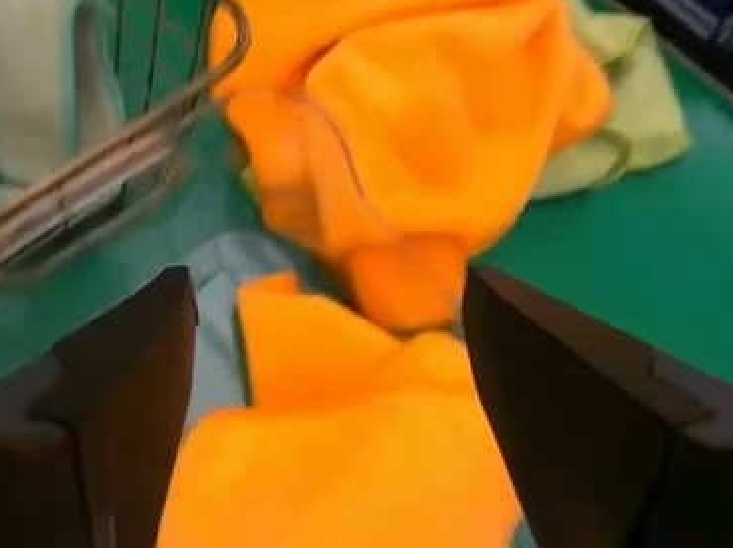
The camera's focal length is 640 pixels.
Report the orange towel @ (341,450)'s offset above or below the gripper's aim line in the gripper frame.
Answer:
9 centimeters down
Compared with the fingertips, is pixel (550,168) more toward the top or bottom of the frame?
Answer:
top
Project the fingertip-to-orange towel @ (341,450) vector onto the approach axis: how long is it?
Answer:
6 centimeters
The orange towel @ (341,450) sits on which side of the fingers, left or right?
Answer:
right
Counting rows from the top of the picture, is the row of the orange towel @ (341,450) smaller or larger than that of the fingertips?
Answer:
larger
